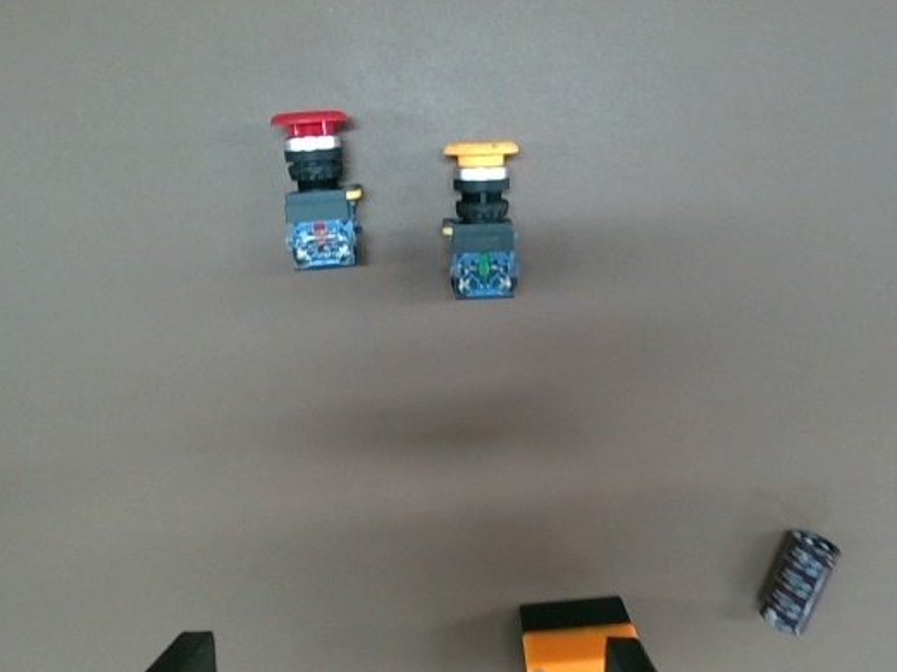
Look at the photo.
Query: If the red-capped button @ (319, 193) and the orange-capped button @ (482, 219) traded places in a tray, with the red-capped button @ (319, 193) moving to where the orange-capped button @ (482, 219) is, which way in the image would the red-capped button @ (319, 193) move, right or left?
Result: Right.
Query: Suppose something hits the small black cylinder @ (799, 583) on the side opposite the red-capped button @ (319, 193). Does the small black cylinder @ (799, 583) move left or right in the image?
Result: Left.
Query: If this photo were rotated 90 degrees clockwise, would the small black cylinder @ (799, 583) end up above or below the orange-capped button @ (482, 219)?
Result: Below.
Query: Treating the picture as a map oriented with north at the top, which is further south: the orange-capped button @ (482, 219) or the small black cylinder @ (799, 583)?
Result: The small black cylinder.
